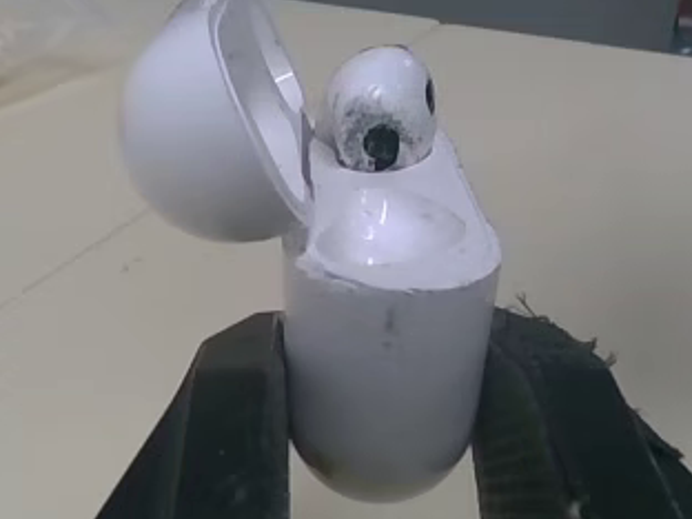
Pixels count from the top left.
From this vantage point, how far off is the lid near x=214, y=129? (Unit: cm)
about 7.5 cm
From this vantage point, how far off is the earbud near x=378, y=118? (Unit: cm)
about 8.2 cm
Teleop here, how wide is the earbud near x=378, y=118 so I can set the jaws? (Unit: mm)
about 10 mm
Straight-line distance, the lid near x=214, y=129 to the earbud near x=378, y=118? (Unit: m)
about 0.016 m
